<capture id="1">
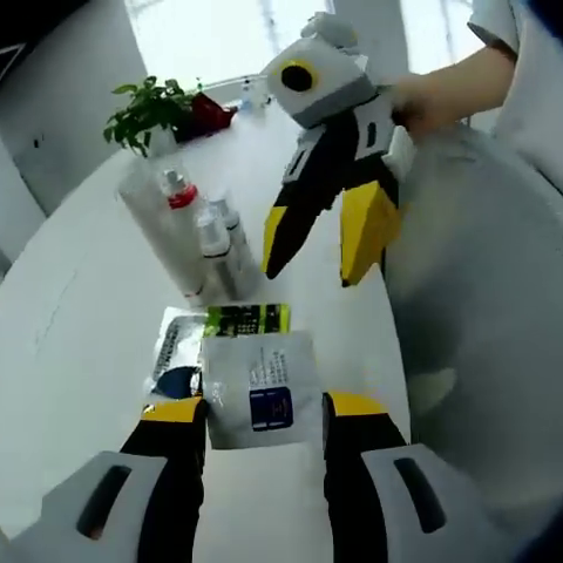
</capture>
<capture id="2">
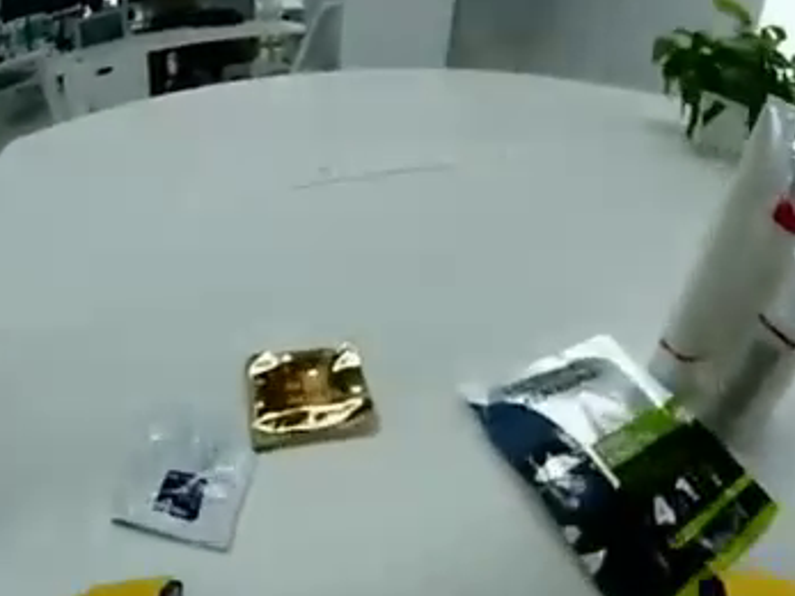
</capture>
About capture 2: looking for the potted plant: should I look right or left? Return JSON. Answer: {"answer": "right"}
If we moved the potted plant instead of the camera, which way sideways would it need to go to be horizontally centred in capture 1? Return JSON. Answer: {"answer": "right"}
